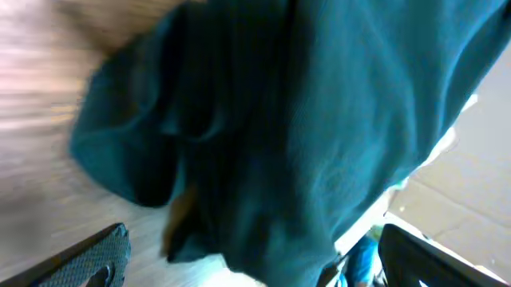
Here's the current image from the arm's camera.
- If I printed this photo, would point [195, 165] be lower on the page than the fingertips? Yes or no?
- No.
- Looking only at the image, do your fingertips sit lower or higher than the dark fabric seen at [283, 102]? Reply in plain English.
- In the image, the fingertips appear lower than the dark fabric seen at [283, 102].
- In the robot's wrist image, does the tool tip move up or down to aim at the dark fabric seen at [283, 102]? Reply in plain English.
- Looks like up.
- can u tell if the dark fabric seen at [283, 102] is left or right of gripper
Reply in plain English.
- I'd say right.
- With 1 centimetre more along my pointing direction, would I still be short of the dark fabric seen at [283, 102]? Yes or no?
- Yes
